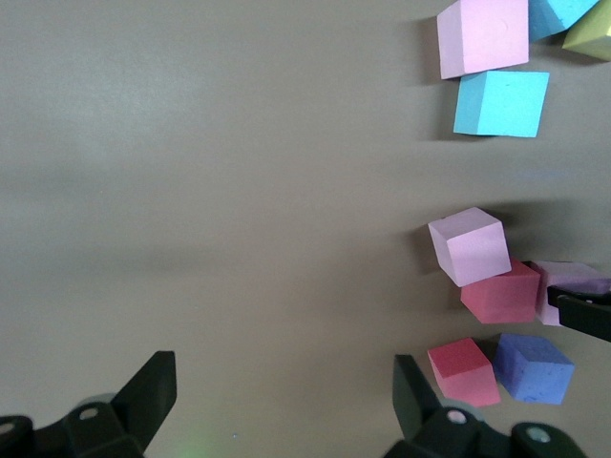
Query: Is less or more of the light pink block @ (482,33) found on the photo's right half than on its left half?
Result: more
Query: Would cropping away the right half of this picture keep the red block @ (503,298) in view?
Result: no
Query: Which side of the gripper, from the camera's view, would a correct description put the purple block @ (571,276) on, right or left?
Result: right
